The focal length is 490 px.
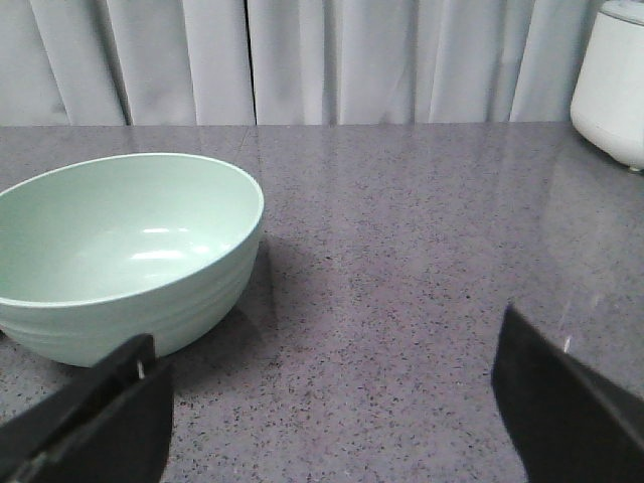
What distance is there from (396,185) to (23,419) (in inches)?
20.85

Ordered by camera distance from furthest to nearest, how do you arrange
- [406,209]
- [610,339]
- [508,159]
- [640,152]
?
[508,159]
[640,152]
[406,209]
[610,339]

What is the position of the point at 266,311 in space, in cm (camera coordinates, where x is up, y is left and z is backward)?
(-6.5, 4.2, -39.4)

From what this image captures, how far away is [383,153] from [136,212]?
351 millimetres

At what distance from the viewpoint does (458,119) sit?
75.8 cm

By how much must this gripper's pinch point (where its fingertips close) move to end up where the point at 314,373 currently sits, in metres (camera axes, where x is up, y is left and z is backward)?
(-0.066, 0.006, -0.222)

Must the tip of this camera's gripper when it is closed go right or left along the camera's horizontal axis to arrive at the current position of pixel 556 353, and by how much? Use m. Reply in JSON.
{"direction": "right", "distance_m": 0.043}

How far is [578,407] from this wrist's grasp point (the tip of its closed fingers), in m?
0.053

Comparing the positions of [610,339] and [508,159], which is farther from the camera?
[508,159]

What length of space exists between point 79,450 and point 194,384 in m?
0.267

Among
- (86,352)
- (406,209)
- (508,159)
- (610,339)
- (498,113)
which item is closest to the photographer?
(86,352)

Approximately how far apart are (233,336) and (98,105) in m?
0.535

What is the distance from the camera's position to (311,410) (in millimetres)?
314

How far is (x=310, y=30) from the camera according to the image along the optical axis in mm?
682

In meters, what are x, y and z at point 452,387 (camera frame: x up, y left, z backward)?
(-0.104, -0.088, -0.328)

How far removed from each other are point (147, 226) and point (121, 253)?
3.1cm

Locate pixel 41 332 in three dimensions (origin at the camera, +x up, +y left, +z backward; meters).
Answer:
(-0.056, 0.150, -0.271)

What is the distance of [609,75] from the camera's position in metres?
0.585

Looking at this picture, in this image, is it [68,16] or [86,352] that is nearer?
[86,352]

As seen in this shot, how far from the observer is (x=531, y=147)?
26.61 inches

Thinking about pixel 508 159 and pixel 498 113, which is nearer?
pixel 508 159

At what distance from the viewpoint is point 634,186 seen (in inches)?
22.51

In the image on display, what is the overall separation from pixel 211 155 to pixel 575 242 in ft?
1.466

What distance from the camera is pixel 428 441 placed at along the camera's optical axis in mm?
295

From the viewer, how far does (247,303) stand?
1.320 ft

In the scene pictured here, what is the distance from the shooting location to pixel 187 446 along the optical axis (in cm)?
29.4

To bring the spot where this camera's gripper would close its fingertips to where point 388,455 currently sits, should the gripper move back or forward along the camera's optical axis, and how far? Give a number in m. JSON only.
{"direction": "forward", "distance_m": 0.171}
